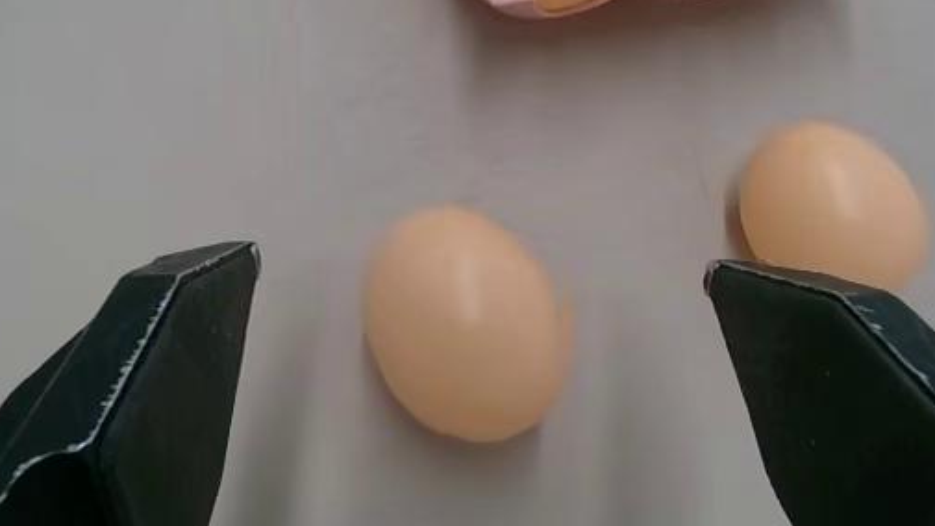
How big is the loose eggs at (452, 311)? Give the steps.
True span ≈ 4.5 cm
Opposite edges: (387, 230), (539, 420)
Span in the image = sqrt((539 - 387)^2 + (420 - 230)^2) = 243 px
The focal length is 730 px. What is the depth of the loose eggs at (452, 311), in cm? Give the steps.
Distance = focal length * true span / span in the image = 730 * 4.5 / 243 = 13.5 cm
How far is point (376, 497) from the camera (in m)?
0.137
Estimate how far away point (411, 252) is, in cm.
13.4
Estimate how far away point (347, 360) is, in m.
0.144
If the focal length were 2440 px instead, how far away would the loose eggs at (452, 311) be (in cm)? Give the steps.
Distance = focal length * true span / span in the image = 2440 * 4.5 / 243 = 45.2 cm
